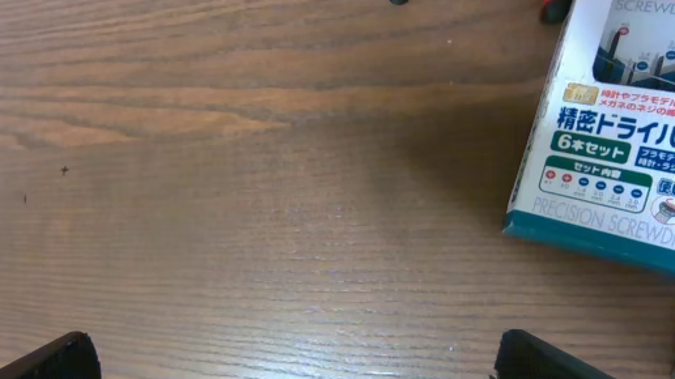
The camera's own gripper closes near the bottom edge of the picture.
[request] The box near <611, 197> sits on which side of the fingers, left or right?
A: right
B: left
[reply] A
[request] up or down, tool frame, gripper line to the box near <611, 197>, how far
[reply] Up: 0.4 centimeters
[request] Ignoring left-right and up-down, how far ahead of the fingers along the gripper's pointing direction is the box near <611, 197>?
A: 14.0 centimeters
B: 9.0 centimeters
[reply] B
